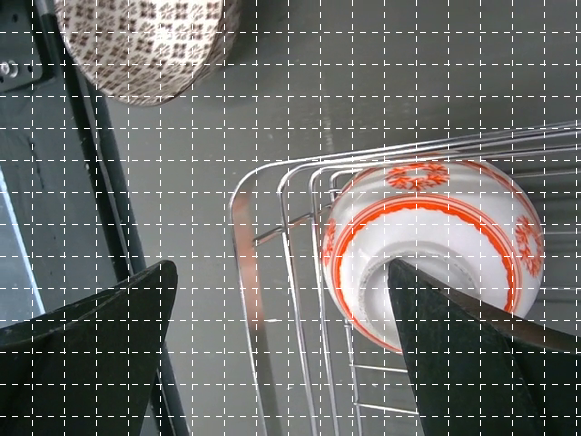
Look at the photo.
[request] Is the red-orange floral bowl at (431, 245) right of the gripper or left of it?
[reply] right
